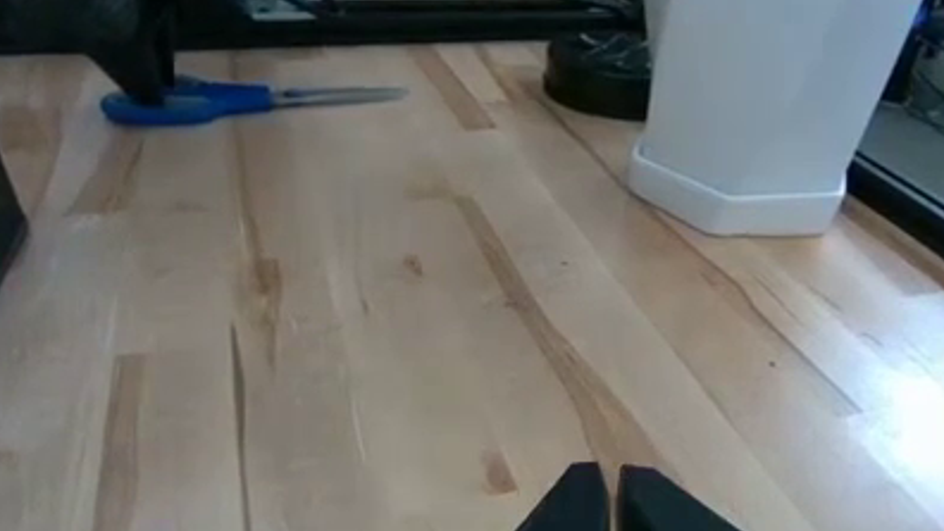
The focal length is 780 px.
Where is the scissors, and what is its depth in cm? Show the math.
Pixel: (203, 101)
Edges: (103, 101), (387, 101)
Size in the image = 387 − 103 = 284 px
True size ≈ 17.8 cm
Depth = focal length × true size ÷ size in the image = 780 × 17.8 ÷ 284 = 48.9 cm
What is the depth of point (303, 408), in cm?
28.3
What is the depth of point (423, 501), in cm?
25.2
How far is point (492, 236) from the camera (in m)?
0.397
